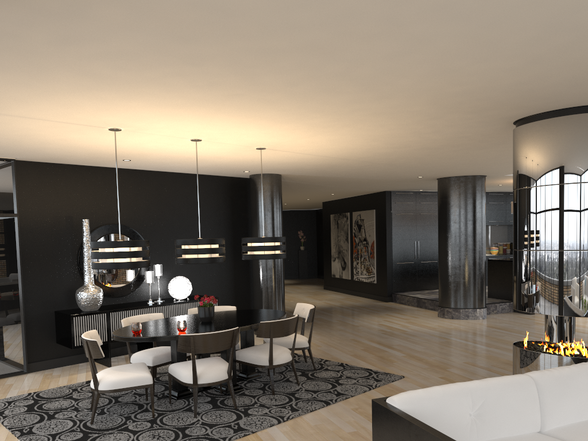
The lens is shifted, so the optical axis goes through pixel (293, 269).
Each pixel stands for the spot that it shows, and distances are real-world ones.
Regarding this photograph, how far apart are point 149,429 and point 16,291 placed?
127 inches

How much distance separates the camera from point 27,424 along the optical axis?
4658mm

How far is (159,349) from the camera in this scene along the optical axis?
5717 mm

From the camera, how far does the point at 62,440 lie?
4.25m

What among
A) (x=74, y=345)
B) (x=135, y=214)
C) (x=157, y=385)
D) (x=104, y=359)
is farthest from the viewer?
(x=135, y=214)

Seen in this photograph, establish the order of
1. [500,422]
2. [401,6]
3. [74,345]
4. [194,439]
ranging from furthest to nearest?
[74,345], [194,439], [500,422], [401,6]

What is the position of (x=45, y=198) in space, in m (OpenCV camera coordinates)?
(-3.27, -0.93, 6.67)

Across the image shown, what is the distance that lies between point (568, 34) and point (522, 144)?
7.02 feet

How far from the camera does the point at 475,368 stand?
6234mm

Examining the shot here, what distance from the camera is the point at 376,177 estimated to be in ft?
30.8

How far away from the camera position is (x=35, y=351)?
6.64 metres

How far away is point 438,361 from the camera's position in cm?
661

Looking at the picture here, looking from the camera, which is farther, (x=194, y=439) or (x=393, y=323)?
(x=393, y=323)

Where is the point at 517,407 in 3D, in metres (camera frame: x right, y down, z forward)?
(1.29, 0.80, 2.93)

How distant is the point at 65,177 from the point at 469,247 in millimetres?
7037

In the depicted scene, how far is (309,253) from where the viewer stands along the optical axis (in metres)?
20.2

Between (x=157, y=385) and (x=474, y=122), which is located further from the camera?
(x=157, y=385)

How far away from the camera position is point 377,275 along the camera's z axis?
12.9 metres

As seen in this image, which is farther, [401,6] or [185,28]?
[185,28]

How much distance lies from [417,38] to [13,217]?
18.4 feet

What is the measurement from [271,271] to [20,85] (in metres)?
5.49

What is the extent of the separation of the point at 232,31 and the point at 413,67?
126 centimetres

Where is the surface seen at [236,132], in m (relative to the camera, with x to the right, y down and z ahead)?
(-0.58, -1.38, 5.10)
